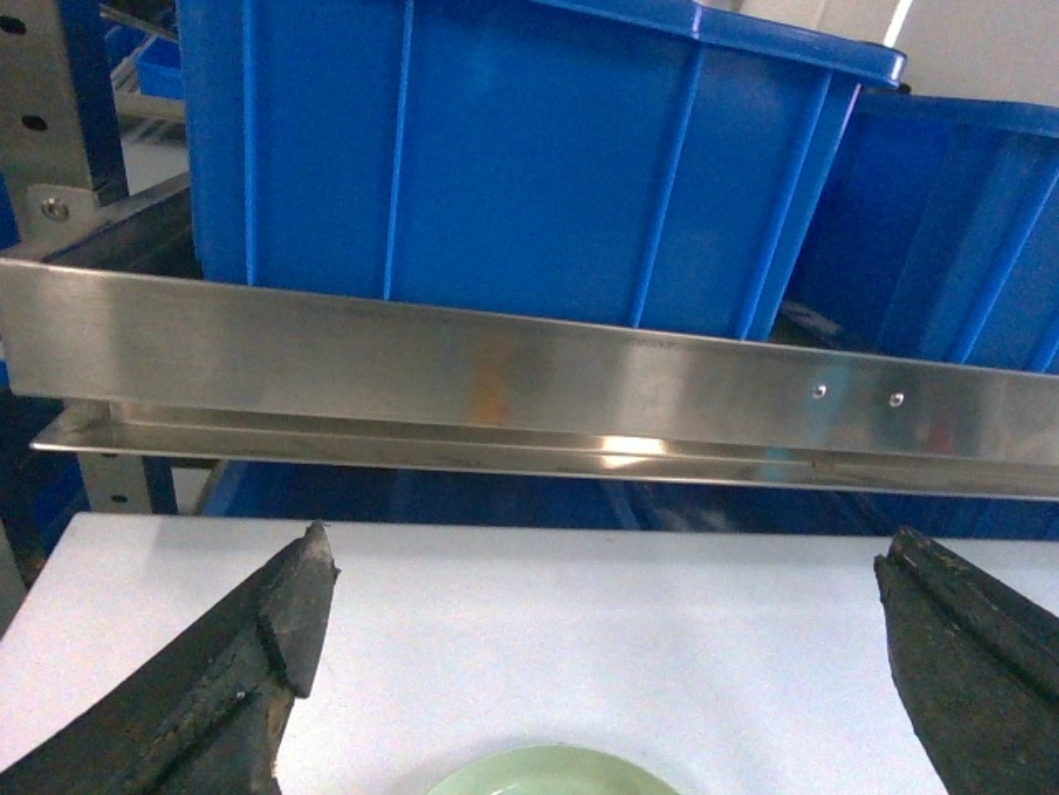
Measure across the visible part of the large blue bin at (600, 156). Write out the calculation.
True size ≈ 31.2 cm
Edge pixels: (188, 114), (823, 180)
Apparent size = √((823 - 188)² + (180 - 114)²) = 638 px
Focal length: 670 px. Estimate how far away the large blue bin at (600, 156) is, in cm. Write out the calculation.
Depth = focal length · true size / apparent size = 670 · 31.2 / 638 = 32.8 cm
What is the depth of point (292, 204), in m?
0.311
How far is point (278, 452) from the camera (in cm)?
36.4
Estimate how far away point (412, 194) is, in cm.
31.7
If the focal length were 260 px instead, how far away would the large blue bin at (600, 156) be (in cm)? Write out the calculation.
Depth = focal length · true size / apparent size = 260 · 31.2 / 638 = 12.7 cm
